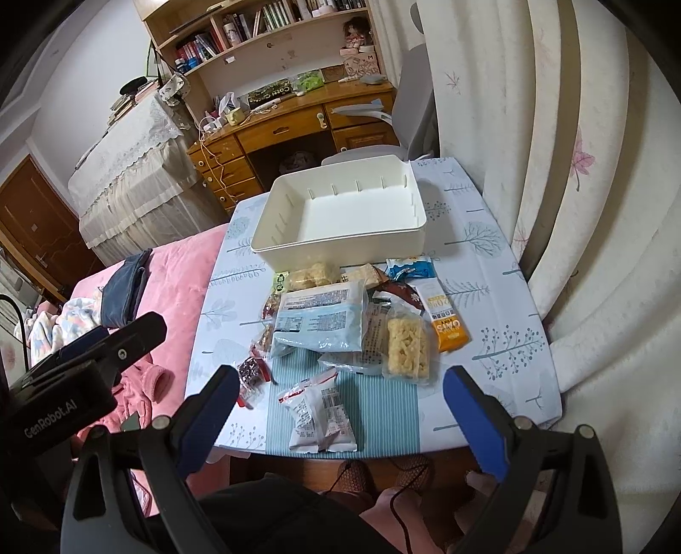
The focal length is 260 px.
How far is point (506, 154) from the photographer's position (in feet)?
1.071

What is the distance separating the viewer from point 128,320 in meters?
0.796

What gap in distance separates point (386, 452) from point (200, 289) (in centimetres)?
73.0

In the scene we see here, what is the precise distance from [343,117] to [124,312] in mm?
1328

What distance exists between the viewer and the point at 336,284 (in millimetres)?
408

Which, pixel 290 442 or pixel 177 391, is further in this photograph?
pixel 177 391

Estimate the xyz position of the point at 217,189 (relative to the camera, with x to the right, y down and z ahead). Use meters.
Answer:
(-0.779, -0.650, 1.419)

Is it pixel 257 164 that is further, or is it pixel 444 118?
pixel 257 164

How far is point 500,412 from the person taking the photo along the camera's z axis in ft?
0.250

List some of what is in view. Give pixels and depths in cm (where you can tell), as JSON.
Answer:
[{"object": "orange oat bar", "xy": [445, 318], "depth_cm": 37.2}, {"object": "clear-wrapped rice cake", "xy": [407, 345]}]

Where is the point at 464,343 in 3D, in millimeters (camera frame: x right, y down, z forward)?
(189, 77, 365)

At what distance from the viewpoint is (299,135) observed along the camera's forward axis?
116.4cm

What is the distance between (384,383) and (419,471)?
60.0 cm

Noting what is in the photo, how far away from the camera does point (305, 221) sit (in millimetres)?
591

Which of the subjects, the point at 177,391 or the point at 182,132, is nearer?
the point at 177,391

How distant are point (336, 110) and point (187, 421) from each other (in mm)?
1275

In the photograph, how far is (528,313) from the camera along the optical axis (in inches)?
14.03

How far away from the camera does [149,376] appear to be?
1.839 ft
